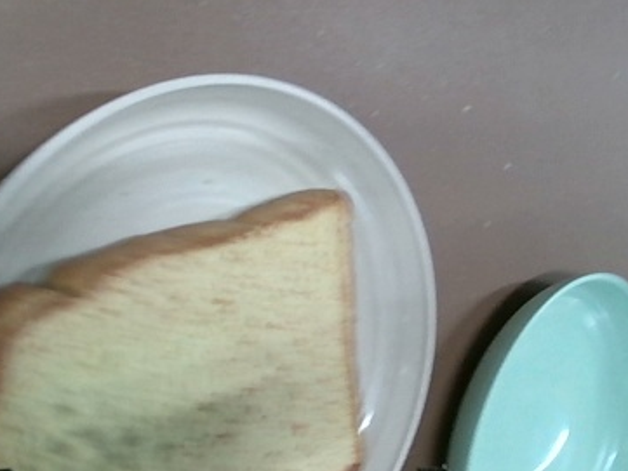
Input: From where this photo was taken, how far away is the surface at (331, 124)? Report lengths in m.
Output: 0.241 meters
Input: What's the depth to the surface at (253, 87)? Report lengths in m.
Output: 0.212 meters
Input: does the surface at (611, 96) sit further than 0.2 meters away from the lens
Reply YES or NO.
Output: YES
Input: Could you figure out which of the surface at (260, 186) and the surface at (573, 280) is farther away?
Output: The surface at (573, 280)
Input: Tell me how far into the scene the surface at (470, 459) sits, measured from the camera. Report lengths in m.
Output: 0.340 meters
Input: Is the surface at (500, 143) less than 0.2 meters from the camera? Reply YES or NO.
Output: NO
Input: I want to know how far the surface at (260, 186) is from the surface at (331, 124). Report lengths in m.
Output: 0.034 meters
